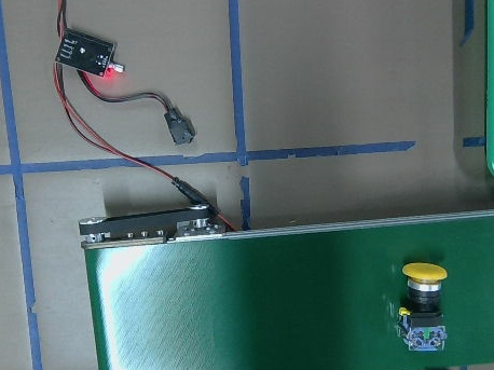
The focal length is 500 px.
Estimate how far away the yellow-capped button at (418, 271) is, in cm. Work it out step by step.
Physical size: about 4.1 cm
Endpoints: (402, 271), (447, 271)
Apparent size = 447 - 402 = 45 px
Distance = focal length * physical size / apparent size = 500 * 4.1 / 45 = 45.6 cm
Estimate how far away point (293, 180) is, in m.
0.537
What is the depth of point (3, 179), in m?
0.530
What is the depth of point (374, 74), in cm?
52.5
